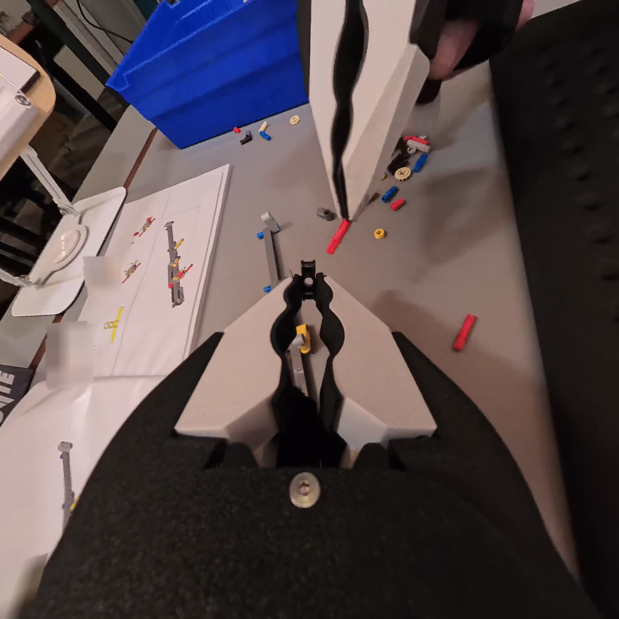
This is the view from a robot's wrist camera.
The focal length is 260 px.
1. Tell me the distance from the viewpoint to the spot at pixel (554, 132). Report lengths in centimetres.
16.5 cm
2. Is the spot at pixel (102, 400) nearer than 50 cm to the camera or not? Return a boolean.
true
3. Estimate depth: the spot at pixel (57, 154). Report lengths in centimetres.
280.1 cm
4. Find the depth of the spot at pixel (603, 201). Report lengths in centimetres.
13.9 cm
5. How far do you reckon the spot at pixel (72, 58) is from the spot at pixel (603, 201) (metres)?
5.355 m
